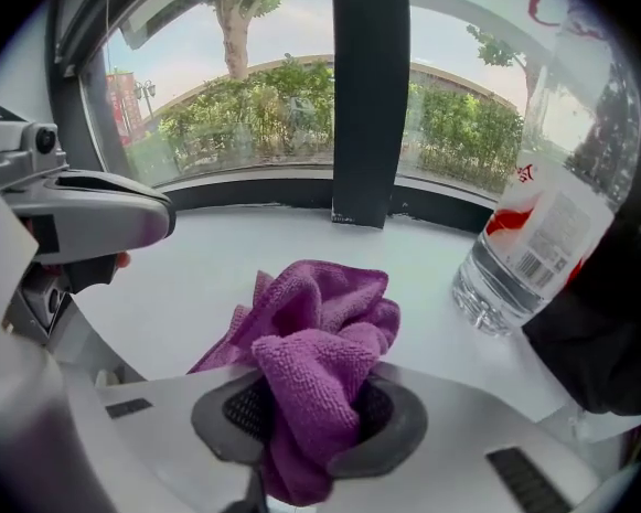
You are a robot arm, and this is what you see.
Prompt: Calculate the distance from the spot at (213,178) to the table near (182,259). Report lengths in cm. Number only.
Response: 20.2

Prompt: What's the camera's distance to the table near (182,259), in cm? Number only.
Response: 19.1

Prompt: which one is more distant the spot at (191,279) or the spot at (438,313)
Response: spot at (191,279)

Prompt: Verify: the spot at (396,247) has smaller depth from the camera than the spot at (322,171).
Response: Yes.

Prompt: Tell me the distance between the camera and the spot at (363,193). Report lengths in cm. Number only.
Response: 19.9

Prompt: Tell me the distance between the camera and the spot at (213,178). Report lengths in cm. Number only.
Response: 29.7

Prompt: Estimate the distance between the camera and the spot at (408,331). Report lengths in cm. Number only.
Response: 12.1

